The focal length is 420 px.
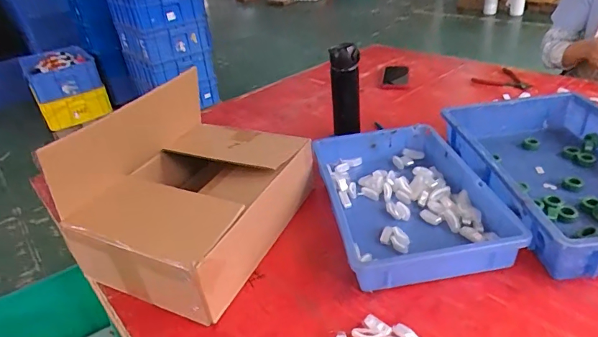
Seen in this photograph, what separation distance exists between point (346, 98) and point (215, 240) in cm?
48.6

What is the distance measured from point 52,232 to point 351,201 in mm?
1685

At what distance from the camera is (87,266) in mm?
619

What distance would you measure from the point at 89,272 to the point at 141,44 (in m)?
2.050

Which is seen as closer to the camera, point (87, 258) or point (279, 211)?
point (87, 258)

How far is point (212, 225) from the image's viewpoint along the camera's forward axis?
0.546 meters

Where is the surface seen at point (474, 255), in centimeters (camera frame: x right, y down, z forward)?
(22.9, 11.4, 54.6)

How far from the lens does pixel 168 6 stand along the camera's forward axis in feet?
8.006

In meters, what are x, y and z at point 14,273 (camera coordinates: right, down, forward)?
(-1.190, 0.437, 1.740)

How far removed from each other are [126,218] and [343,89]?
20.07 inches

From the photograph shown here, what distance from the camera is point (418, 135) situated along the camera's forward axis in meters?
0.854

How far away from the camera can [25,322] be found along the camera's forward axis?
44.02 inches

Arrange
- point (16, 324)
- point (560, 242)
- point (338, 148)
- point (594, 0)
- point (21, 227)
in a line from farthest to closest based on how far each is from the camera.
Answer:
point (21, 227), point (594, 0), point (16, 324), point (338, 148), point (560, 242)

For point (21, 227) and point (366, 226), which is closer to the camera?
point (366, 226)

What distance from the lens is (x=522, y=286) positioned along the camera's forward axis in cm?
55.6

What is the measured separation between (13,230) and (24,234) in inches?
3.69

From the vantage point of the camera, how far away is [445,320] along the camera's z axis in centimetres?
52.4

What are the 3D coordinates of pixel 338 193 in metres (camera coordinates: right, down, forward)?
(0.072, 0.045, 0.749)

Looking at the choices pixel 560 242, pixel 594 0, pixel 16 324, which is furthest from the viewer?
pixel 594 0

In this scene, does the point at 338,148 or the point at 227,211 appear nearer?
the point at 227,211

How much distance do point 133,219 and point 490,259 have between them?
494mm

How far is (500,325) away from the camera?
1.678 ft

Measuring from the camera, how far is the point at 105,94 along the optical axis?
2.625 metres
